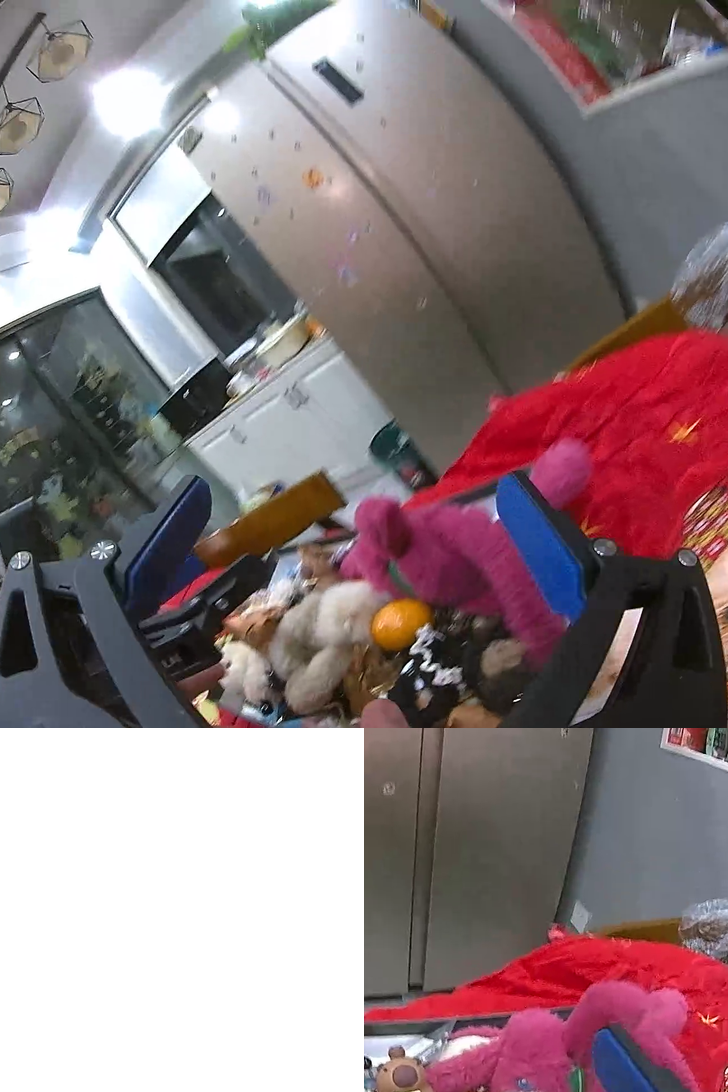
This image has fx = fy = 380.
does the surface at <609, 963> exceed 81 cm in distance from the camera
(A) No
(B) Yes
A
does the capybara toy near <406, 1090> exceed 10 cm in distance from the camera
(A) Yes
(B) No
A
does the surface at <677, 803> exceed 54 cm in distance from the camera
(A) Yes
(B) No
A
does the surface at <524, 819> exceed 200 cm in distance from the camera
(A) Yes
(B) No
B
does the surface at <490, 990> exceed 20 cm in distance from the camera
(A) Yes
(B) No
A
